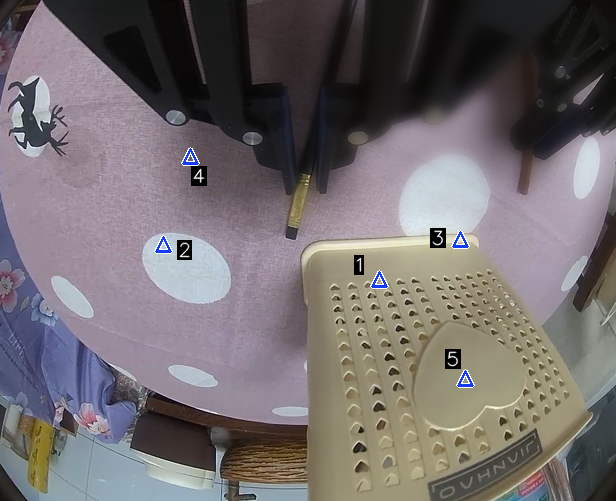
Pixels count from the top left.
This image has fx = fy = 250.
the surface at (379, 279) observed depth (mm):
129
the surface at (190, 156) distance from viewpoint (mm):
117
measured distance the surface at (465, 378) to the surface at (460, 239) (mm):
107
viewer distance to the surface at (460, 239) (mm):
153
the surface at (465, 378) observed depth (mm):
75
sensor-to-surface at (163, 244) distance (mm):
150
